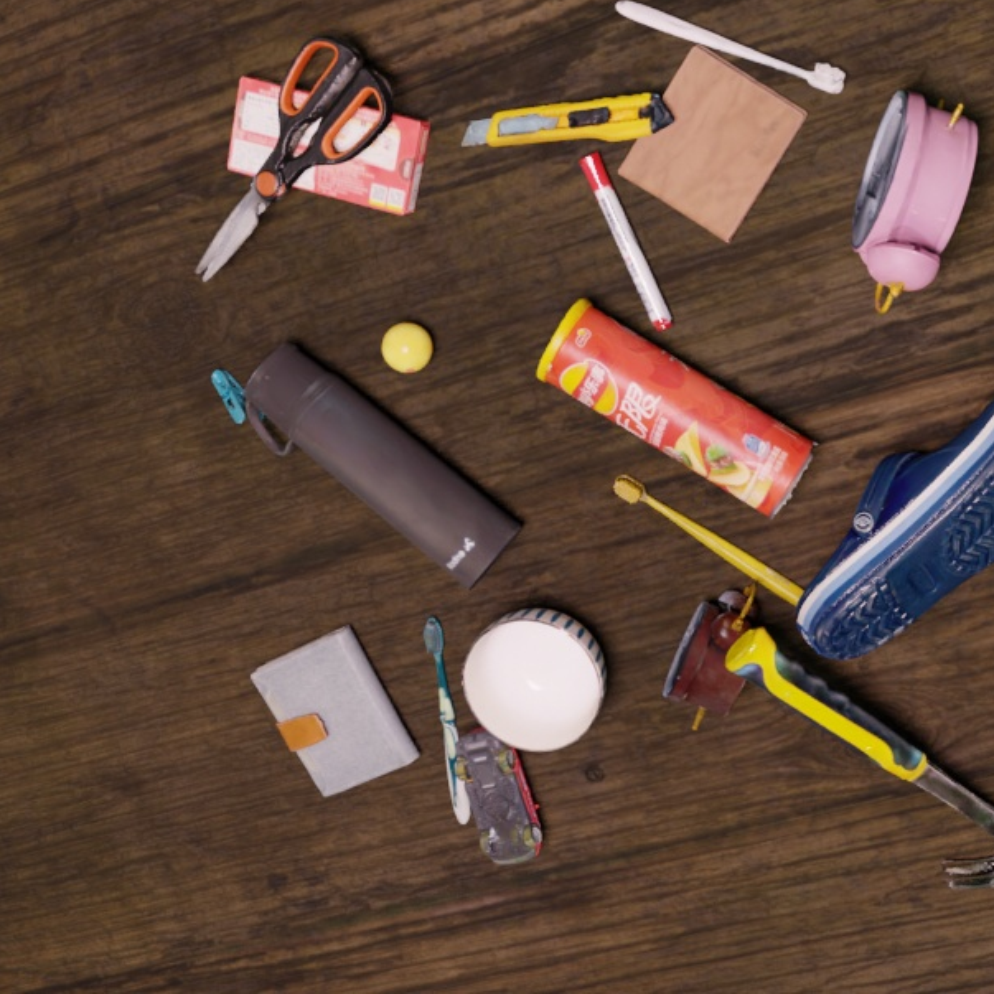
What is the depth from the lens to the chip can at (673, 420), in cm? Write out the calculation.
Edges: (551, 335), (797, 482)
Actual span across the line of sight: about 22.1 cm
Span in the image = sqrt((797 - 551)^2 + (482 - 335)^2) = 287 px
Focal length: about 1510 px
Distance from the camera = focal length * actual span / span in the image = 1510 * 22.1 / 287 = 116.3 cm
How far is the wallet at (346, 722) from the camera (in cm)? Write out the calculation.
Edges: (297, 648), (371, 780)
Actual span across the line of sight: about 13.1 cm
Span in the image = sqrt((371 - 297)^2 + (780 - 648)^2) = 151 px
Distance from the camera = focal length * actual span / span in the image = 1510 * 13.1 / 151 = 131.0 cm
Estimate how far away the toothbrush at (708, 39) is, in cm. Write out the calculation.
Edges: (617, 1), (845, 85)
Actual span across the line of sight: about 17.9 cm
Span in the image = sqrt((845 - 617)^2 + (85 - 1)^2) = 243 px
Distance from the camera = focal length * actual span / span in the image = 1510 * 17.9 / 243 = 111.2 cm
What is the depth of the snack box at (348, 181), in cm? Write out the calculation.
Edges: (232, 123), (421, 171)
Actual span across the line of sight: about 15.4 cm
Span in the image = sqrt((421 - 232)^2 + (171 - 123)^2) = 195 px
Distance from the camera = focal length * actual span / span in the image = 1510 * 15.4 / 195 = 119.3 cm
